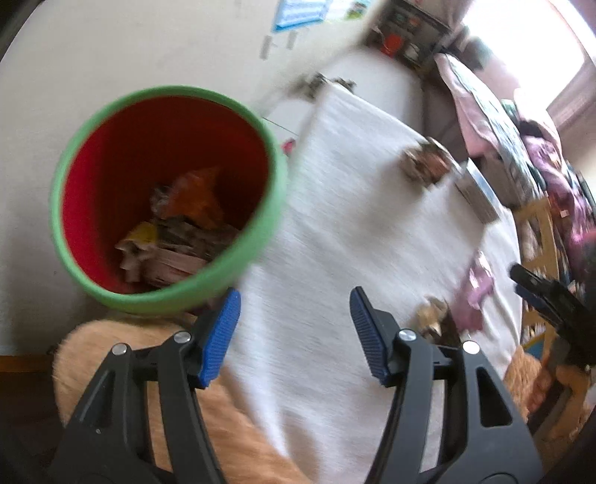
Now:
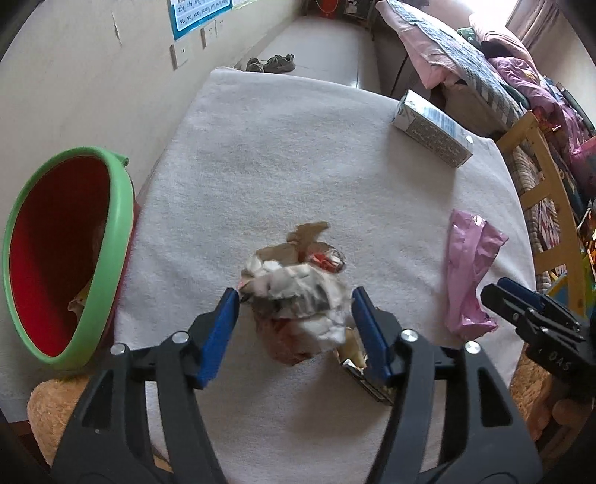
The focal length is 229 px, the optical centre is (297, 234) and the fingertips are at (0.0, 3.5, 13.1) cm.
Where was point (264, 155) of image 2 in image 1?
[378, 173]
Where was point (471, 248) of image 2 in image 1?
[481, 288]
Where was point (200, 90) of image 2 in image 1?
[322, 97]
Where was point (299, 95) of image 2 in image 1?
[399, 136]
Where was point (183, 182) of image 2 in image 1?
[323, 171]
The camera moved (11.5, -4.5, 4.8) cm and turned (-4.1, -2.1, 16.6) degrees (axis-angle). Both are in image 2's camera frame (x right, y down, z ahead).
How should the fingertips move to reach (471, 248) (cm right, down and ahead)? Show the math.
Match in image 1: (481, 288)
Lens distortion: too large to triangulate
Depth ≈ 17.3 cm
Right of the camera ≈ 16.8 cm
Down from the camera ≈ 1.3 cm
Offset = (right, down, depth) - fingertips = (16.8, 1.3, 17.3) - (0.0, 3.5, 13.1) = (16.8, -2.2, 4.2) cm
If I closed now, would that point be between the fingertips? no
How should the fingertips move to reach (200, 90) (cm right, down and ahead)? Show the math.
Match in image 1: (322, 97)
Lens distortion: too large to triangulate
Depth ≈ 23.0 cm
Right of the camera ≈ -12.3 cm
Down from the camera ≈ -18.4 cm
Offset = (right, down, depth) - fingertips = (-12.3, -18.4, 23.0) - (0.0, 3.5, 13.1) = (-12.3, -21.9, 9.9) cm
If I closed now, would that point be between the fingertips? no
